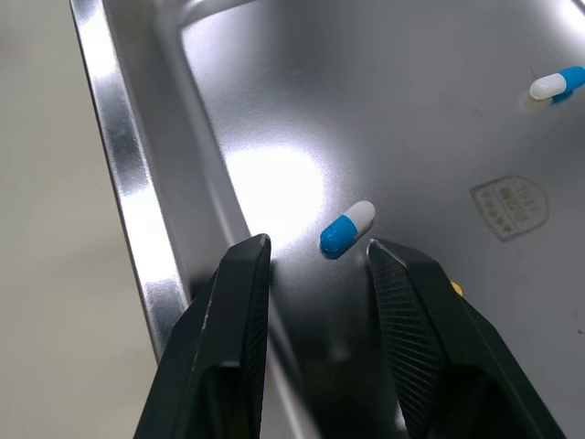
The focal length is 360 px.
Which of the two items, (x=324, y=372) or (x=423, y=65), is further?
(x=423, y=65)

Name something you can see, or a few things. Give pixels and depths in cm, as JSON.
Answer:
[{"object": "blue-white capsule", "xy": [348, 227], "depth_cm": 11.0}]

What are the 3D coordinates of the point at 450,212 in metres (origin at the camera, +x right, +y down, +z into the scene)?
(0.052, -0.003, 0.117)

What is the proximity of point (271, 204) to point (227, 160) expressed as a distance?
0.022 m

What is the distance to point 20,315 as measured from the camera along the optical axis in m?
0.110

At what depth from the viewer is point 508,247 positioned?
0.113 m

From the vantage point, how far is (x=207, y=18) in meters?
0.144

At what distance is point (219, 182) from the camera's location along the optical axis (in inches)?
4.67

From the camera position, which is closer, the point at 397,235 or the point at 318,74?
the point at 397,235

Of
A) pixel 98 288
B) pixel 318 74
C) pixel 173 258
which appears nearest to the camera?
pixel 173 258

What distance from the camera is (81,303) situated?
0.110 m

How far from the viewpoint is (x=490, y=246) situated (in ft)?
0.373

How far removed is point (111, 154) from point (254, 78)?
0.206 ft

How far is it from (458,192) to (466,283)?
0.102ft

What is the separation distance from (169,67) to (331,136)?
6.5 centimetres

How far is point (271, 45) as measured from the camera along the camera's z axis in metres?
0.141

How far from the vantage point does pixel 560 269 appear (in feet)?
0.364

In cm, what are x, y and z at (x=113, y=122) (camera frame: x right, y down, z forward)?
(-5.2, -2.9, 10.2)
